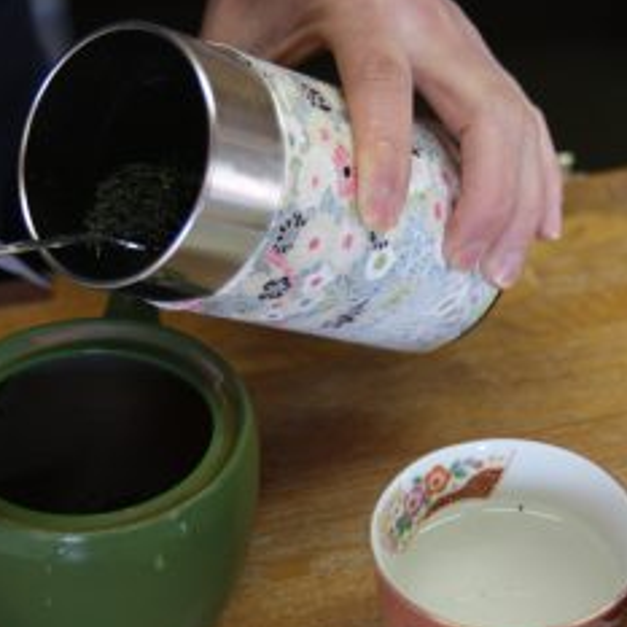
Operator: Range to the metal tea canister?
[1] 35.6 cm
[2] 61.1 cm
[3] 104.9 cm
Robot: [2]
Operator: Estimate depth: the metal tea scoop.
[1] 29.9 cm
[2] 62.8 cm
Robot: [2]
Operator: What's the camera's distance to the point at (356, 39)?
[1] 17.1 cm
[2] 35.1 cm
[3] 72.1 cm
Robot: [3]
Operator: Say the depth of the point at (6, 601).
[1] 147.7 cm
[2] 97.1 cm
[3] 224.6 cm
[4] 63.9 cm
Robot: [4]
